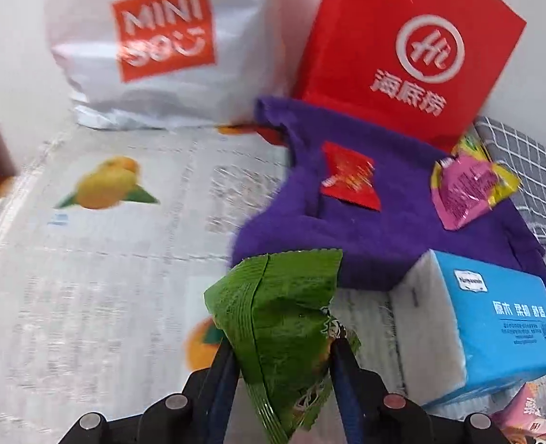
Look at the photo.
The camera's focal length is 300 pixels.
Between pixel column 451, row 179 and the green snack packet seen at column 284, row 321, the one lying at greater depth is pixel column 451, row 179.
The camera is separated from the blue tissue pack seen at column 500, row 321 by 13.3 cm.
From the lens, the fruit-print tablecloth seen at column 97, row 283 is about 16.1 cm away.
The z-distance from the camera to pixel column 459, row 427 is 5.6 cm.
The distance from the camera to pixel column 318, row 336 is 10.4 cm.
